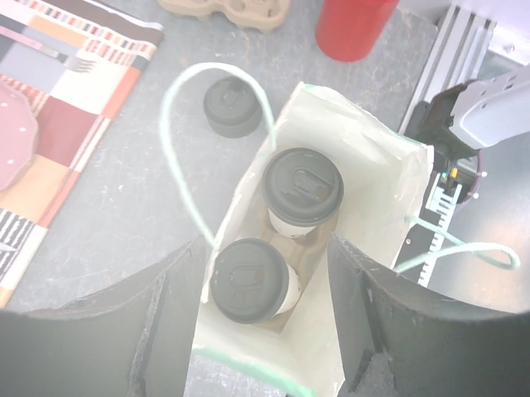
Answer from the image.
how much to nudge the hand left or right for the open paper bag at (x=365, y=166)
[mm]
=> right 97 mm
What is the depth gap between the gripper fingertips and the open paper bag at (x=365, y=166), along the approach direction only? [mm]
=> 151 mm
